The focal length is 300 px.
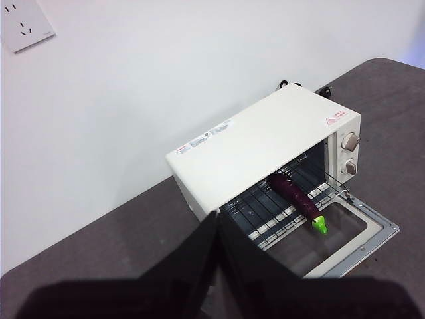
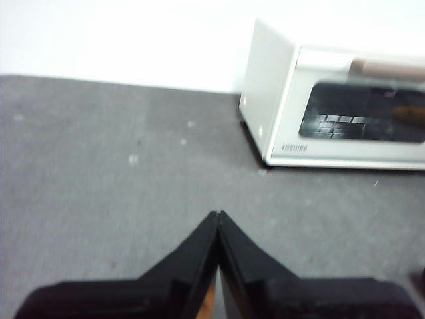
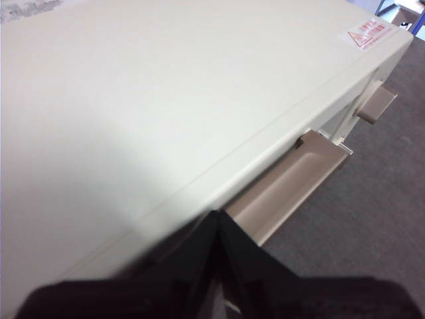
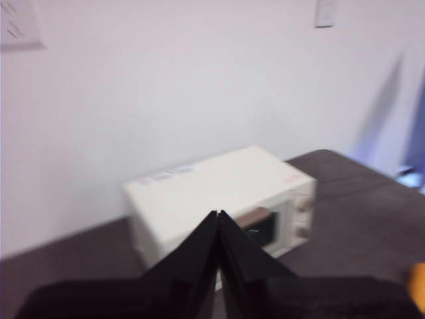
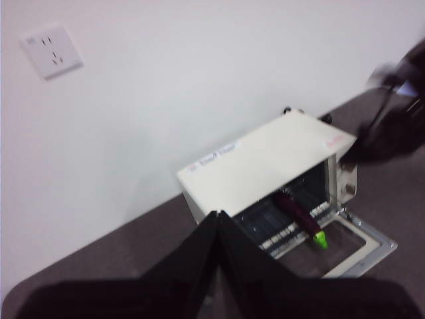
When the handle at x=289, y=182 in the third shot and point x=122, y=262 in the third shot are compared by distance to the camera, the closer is point x=122, y=262 in the third shot.
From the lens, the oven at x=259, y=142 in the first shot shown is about 610 millimetres away.
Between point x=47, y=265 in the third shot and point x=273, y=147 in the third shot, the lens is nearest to point x=47, y=265 in the third shot.
